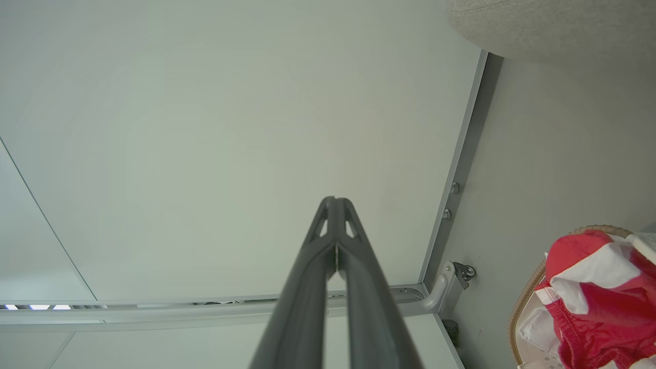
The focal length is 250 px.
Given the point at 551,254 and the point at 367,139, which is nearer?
the point at 551,254

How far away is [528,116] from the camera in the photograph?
0.543 metres

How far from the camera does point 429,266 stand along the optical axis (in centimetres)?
96.5

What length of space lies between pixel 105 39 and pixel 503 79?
0.918 meters

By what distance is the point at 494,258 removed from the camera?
0.658 meters

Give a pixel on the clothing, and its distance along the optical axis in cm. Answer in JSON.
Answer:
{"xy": [595, 302], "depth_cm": 26.6}

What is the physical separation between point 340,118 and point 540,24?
1.522ft

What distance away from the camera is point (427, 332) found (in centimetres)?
75.9

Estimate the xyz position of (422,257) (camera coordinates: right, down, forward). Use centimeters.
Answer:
(33.3, 26.2, 88.3)

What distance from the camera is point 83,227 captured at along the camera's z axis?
0.697 meters

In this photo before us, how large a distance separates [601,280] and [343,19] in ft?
1.951

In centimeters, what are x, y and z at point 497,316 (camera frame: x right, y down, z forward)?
(44.7, 35.1, 64.4)

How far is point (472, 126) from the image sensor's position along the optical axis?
735 mm

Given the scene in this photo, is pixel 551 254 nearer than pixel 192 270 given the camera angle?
Yes

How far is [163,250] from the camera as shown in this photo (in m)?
0.770

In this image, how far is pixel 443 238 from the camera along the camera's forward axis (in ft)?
2.973

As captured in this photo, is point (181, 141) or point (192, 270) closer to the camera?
point (181, 141)

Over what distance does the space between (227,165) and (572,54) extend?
66.0cm
